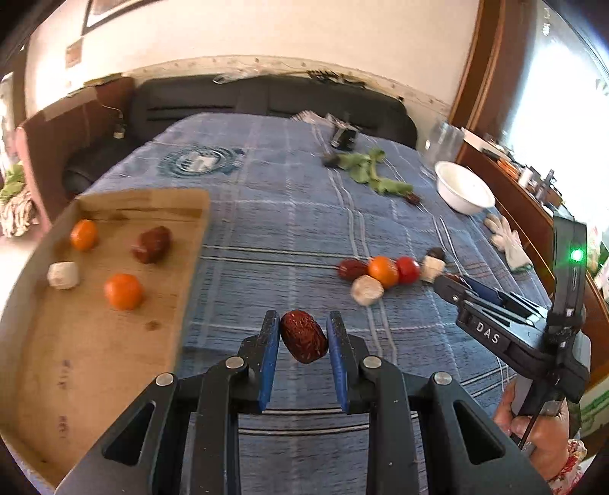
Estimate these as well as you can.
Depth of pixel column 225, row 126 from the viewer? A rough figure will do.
50 centimeters
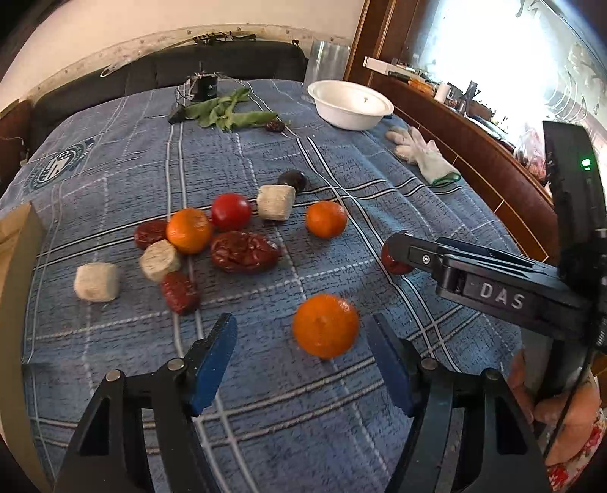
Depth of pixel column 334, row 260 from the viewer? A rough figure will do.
18 centimeters
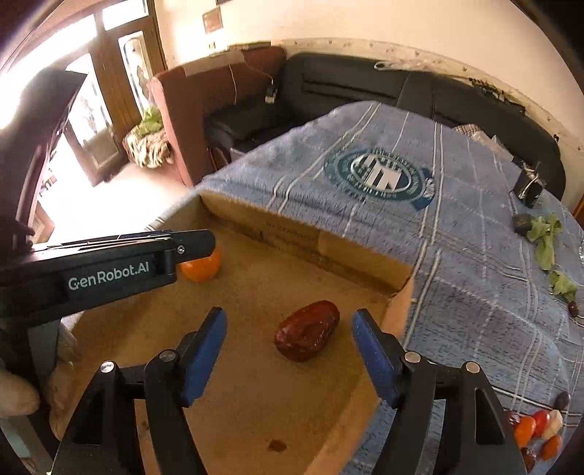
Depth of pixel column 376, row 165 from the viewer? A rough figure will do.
28 centimeters
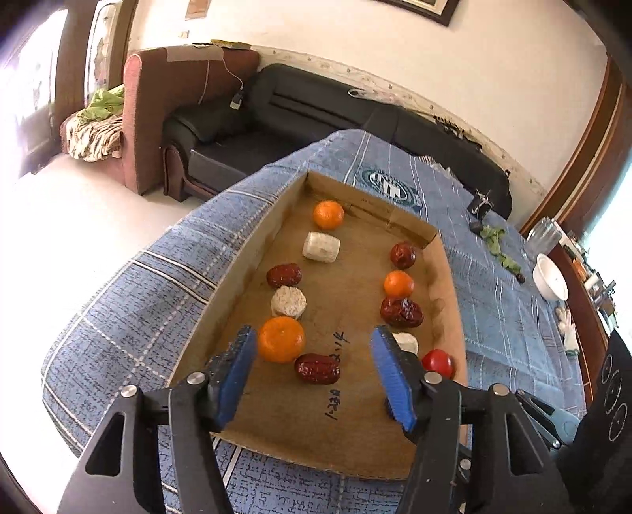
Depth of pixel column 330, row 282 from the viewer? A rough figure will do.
23 centimeters
